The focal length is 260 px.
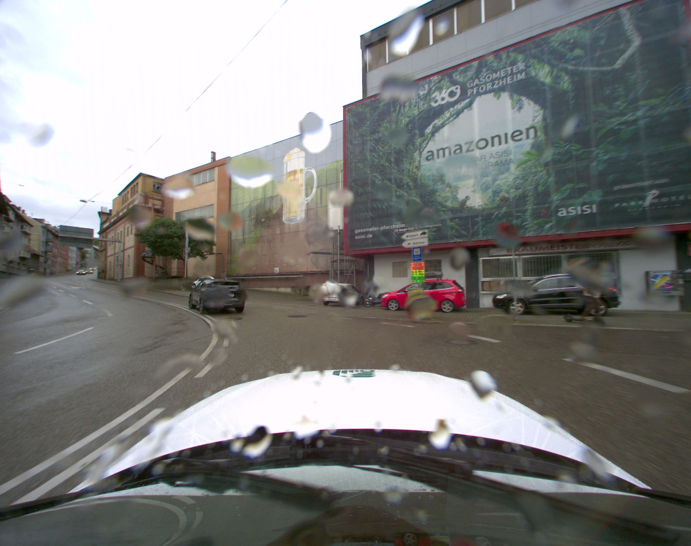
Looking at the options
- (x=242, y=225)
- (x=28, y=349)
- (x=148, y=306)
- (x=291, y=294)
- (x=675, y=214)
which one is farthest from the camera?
(x=242, y=225)

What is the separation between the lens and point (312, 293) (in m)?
27.9

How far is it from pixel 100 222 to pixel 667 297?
83.4 m

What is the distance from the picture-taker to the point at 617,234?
36.2ft

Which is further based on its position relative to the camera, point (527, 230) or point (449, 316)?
point (527, 230)

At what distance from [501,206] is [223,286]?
13.7m

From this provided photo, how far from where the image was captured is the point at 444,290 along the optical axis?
12965 mm

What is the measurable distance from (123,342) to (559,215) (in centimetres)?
1673

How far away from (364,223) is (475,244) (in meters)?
6.56

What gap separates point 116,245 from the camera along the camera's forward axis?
45789mm

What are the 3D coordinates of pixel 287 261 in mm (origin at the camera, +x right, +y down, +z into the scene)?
(-7253, -1127, 29878)

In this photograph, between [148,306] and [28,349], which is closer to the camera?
[28,349]

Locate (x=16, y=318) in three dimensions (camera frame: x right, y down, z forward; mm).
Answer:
(-13315, 1836, 10299)

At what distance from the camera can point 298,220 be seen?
2943cm

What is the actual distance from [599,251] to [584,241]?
777 millimetres

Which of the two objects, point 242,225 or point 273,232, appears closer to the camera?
point 273,232

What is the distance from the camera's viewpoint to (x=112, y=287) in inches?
1636

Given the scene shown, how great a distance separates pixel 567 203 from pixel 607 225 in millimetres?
1751

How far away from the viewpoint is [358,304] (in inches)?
736

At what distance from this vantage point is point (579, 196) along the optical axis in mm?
11597

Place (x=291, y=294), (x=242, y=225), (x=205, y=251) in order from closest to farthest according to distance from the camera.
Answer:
(x=291, y=294)
(x=205, y=251)
(x=242, y=225)

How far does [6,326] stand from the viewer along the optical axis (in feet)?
28.2

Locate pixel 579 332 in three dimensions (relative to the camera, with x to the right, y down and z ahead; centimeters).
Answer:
(619, 164, 699)
